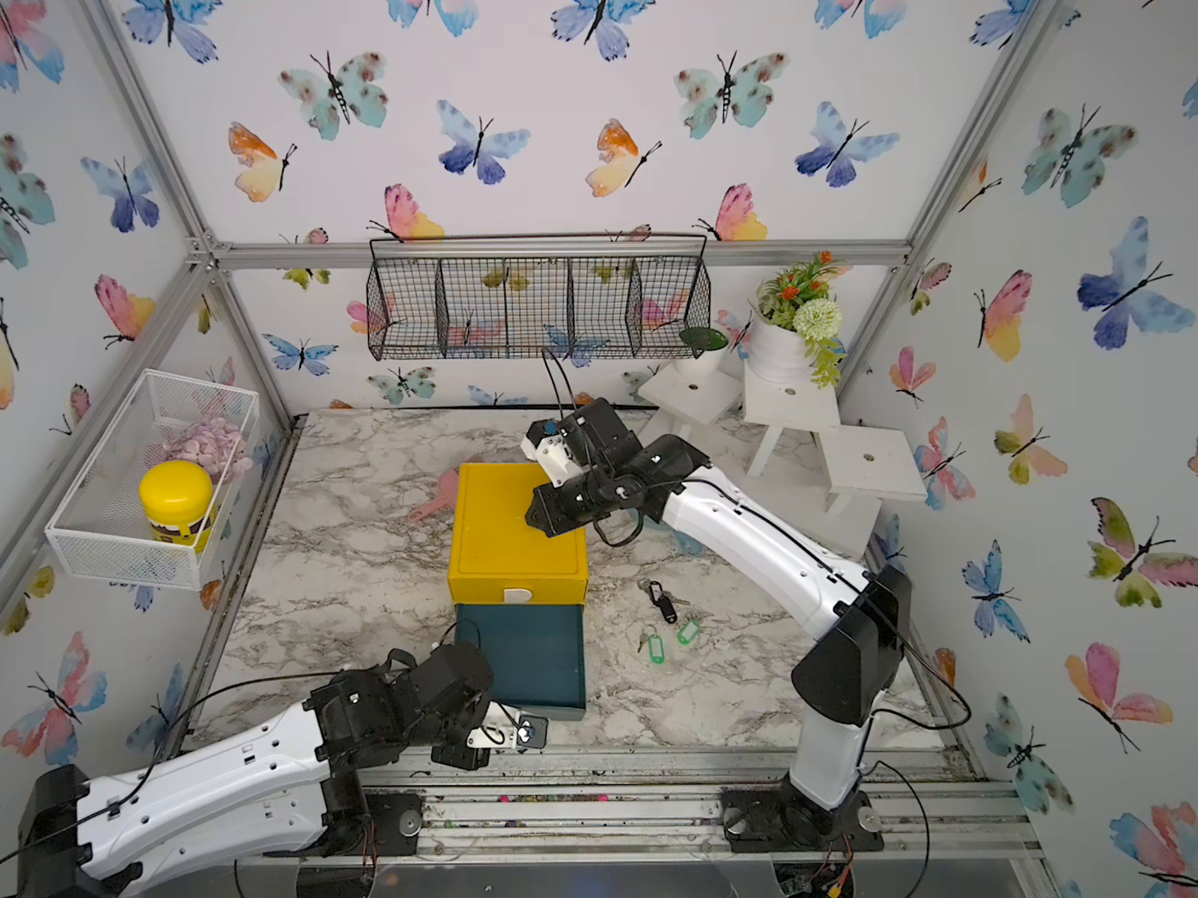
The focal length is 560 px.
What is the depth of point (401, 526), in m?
1.06
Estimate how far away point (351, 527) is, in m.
1.07
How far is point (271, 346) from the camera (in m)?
1.12
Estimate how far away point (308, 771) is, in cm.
48.7
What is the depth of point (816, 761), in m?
0.60
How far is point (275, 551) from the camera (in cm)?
103.0
